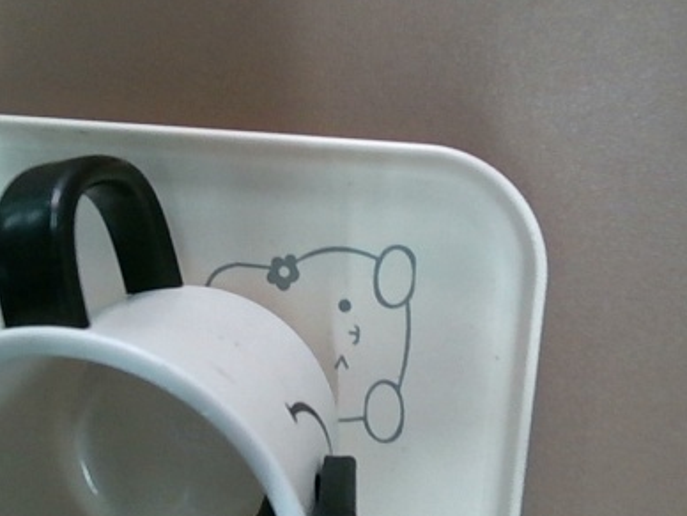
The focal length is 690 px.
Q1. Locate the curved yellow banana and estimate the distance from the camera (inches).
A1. The camera can't see the curved yellow banana from here.

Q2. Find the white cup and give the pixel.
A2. [144, 408]

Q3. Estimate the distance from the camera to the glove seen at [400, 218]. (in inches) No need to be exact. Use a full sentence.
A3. I don't see a glove.

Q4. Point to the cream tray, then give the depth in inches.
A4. [470, 247], 8 inches

